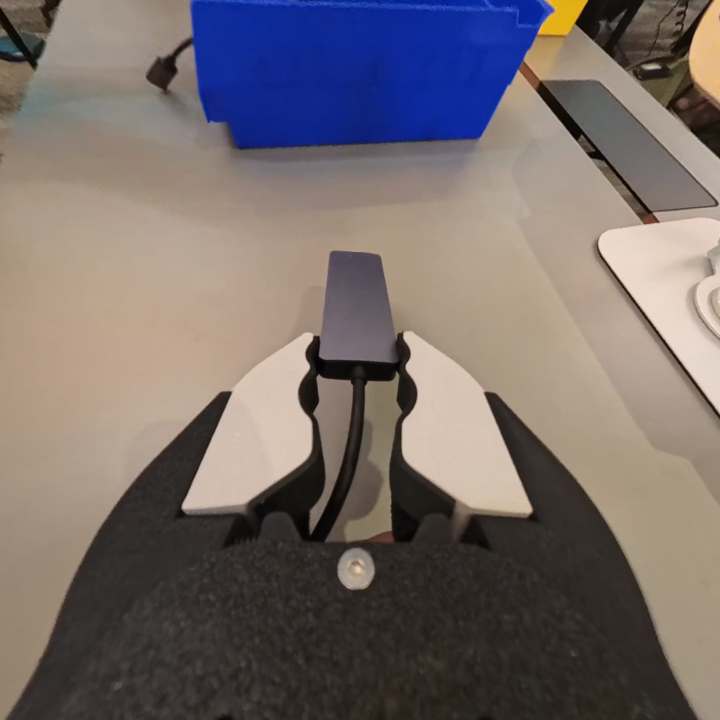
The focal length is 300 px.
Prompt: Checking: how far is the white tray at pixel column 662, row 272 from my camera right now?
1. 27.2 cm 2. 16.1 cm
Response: 1

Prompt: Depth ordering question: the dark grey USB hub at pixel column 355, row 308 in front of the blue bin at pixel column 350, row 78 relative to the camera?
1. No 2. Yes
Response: 2

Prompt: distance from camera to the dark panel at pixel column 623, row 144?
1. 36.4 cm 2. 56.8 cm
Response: 1

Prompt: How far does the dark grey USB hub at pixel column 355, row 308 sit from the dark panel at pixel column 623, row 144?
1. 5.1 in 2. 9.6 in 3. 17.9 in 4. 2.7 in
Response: 3

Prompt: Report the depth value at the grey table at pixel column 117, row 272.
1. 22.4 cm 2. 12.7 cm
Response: 1

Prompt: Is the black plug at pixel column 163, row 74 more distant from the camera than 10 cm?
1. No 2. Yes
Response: 2

